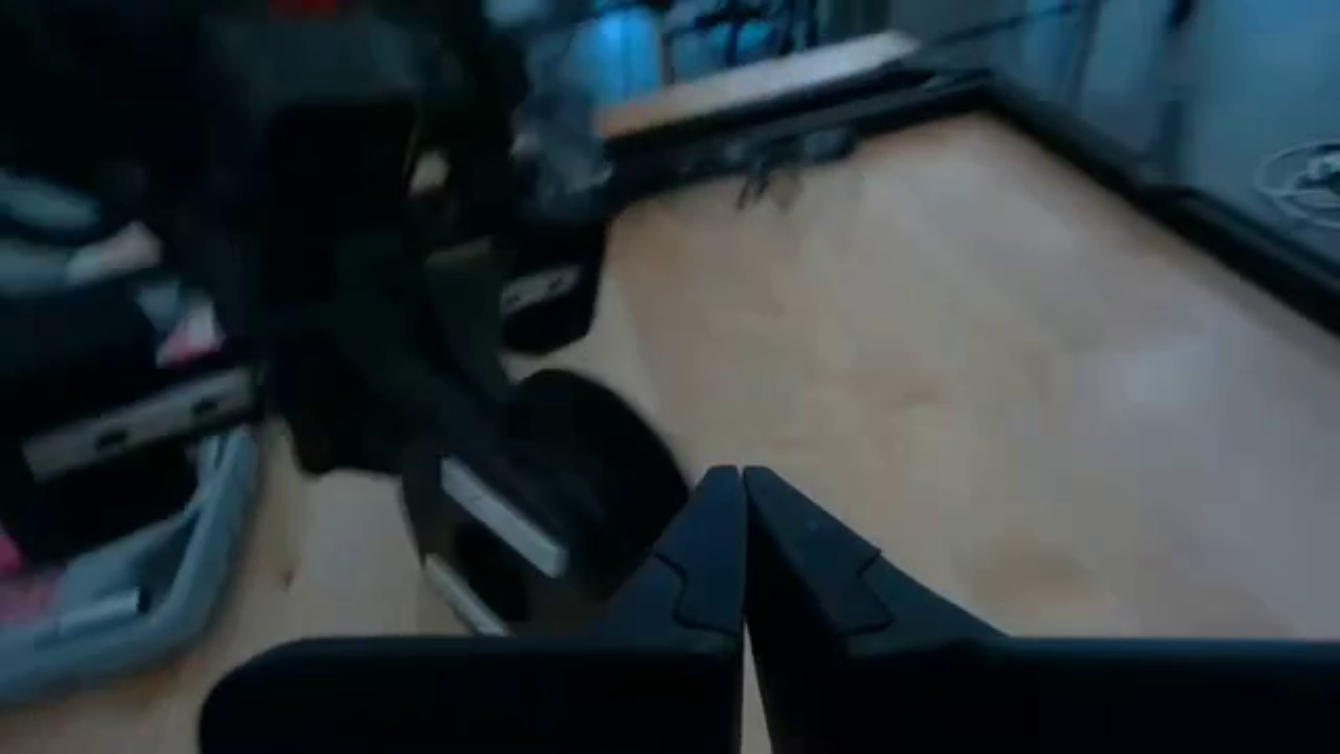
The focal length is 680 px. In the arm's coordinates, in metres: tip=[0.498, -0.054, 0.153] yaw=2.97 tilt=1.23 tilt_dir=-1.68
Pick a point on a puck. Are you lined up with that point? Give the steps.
Puck: pixel (566, 503)
Going straight down, the gripper lands: below the image
Error right in the image ≈ -0.036 m
Error up in the image ≈ 0.017 m
Image right, in the arm's axes = (cos(yaw), sin(yaw)) = (cos(2.97), sin(2.97)) = (-0.985, 0.171)
Image up, in the arm's axes = (-sin(yaw), cos(yaw)) = (-0.171, -0.985)
Move = error right · image right + error up · image up = -0.036 · (-0.985, 0.171) + 0.017 · (-0.171, -0.985) = (0.033, -0.023) m
Goal = tip + move = (0.498, -0.054) + (0.033, -0.023) = (0.531, -0.077) m
Length of the move = √(0.033² + (-0.023)²) = 0.040 m
Lined up (within 0.02 m)? 0.040 ≥ 0.02, so no
